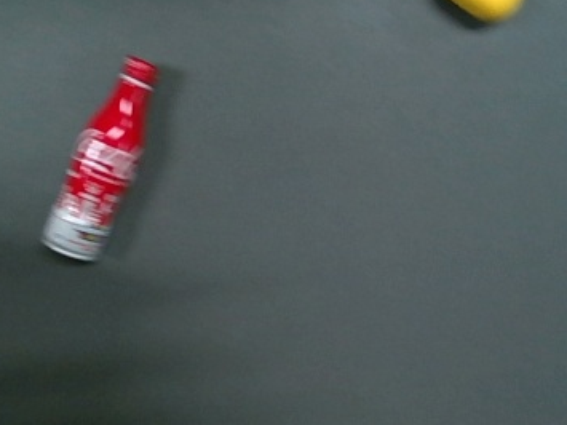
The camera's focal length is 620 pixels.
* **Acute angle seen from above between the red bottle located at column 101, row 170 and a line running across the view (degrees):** 66
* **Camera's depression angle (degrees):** 83
